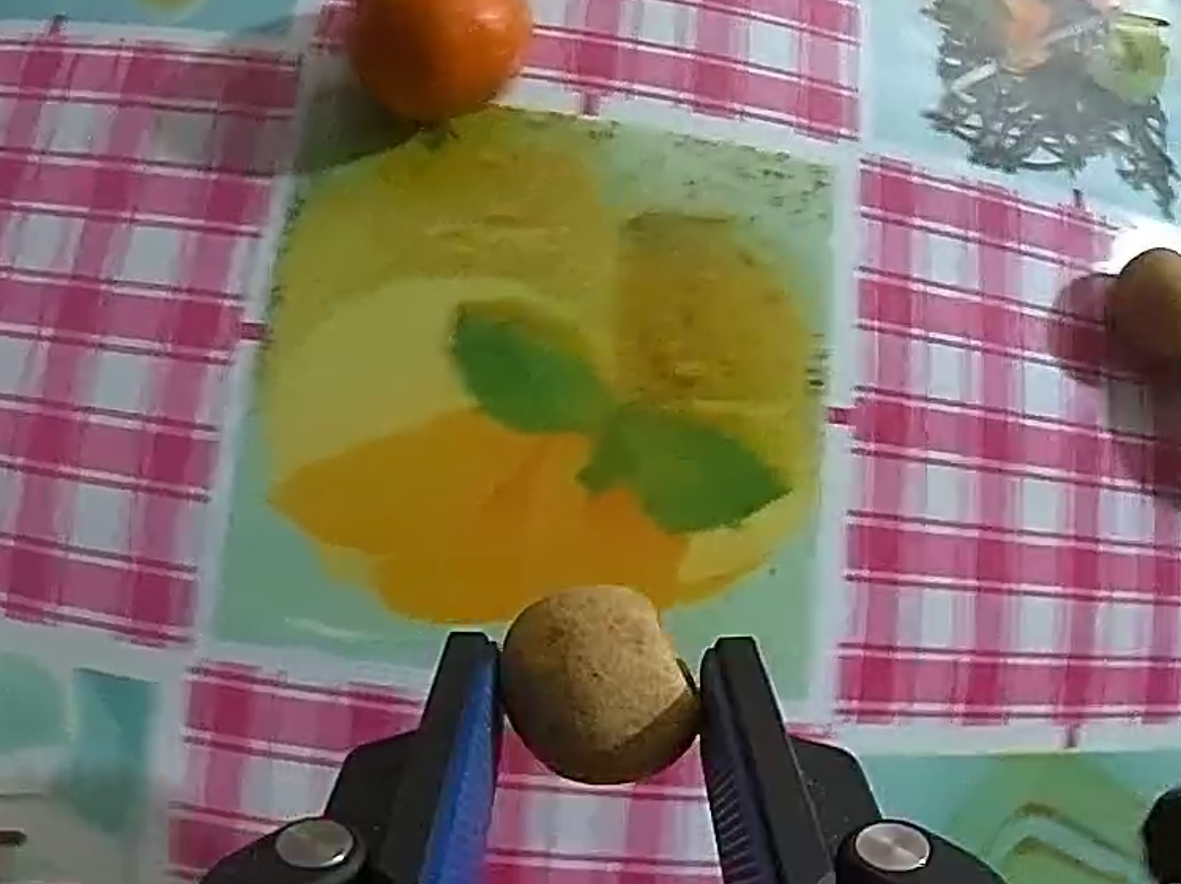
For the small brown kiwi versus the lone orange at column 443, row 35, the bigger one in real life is the lone orange.
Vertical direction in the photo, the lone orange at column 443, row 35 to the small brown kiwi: down.
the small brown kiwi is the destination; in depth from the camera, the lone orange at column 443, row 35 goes closer
